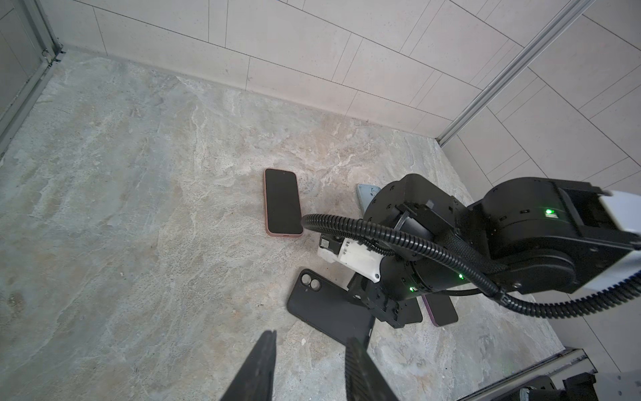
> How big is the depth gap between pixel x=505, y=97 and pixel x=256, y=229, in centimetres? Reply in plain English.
I'd say 32.7 cm.
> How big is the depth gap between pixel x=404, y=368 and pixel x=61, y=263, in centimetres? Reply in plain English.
I'd say 9.7 cm.
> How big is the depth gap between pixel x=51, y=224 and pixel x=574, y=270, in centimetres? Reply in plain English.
I'd say 13.5 cm.
